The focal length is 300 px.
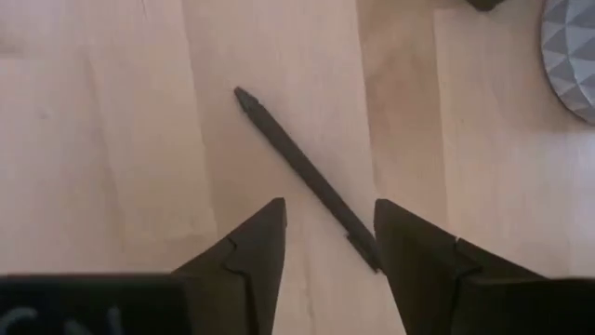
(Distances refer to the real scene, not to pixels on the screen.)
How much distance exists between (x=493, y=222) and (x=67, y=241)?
245mm

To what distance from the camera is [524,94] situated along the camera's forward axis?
0.630 feet

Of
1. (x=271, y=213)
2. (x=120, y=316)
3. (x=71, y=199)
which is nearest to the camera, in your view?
(x=120, y=316)

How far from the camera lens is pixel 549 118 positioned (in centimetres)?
19.7

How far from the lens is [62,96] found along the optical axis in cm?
14.1

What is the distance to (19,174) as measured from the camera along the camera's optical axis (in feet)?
0.46

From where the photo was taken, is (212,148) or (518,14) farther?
(518,14)

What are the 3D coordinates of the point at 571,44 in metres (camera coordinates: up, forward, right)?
(0.070, 0.172, 0.158)

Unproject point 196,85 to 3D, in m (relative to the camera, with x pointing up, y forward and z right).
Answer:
(0.041, 0.152, -0.050)

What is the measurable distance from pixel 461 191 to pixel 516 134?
0.05 m

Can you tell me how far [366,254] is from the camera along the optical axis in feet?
0.58

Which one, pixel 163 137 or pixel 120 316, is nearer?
pixel 120 316

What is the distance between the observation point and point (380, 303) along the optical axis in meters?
0.18

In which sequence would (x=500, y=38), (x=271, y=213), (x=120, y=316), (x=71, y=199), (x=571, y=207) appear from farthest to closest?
(x=571, y=207), (x=500, y=38), (x=71, y=199), (x=271, y=213), (x=120, y=316)

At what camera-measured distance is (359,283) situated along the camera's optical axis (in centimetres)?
17.9

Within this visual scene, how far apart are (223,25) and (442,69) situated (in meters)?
0.13

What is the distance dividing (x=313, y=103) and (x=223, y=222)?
81mm

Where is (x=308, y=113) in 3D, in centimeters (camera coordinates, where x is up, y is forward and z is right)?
(2.9, 16.5, 0.7)

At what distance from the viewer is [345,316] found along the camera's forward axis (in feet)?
0.59

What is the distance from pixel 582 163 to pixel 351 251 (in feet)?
0.57

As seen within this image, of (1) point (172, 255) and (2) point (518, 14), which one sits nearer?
(1) point (172, 255)

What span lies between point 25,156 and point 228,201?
0.314 ft

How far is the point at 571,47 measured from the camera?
0.565ft
